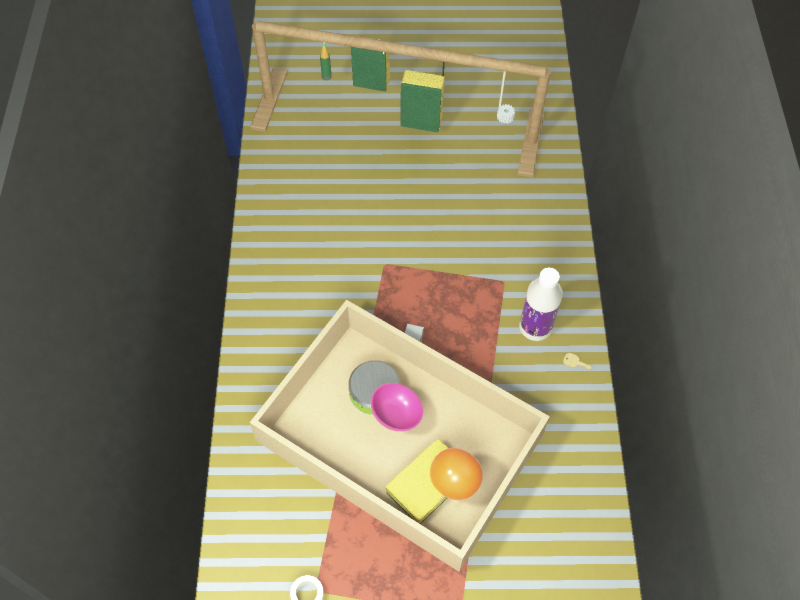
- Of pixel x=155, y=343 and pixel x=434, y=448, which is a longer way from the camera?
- Pixel x=155, y=343, I'd say.
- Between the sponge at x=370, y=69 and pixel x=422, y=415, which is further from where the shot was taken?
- My answer is the sponge at x=370, y=69.
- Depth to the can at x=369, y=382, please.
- Estimated at 1.50 m.
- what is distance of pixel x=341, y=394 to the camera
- Its depth is about 1.53 m.
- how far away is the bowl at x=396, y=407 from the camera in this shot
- The camera is 1.48 m from the bowl at x=396, y=407.
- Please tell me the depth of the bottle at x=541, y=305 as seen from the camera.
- Maybe 1.48 m.
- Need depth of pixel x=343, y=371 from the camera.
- Around 1.55 m.
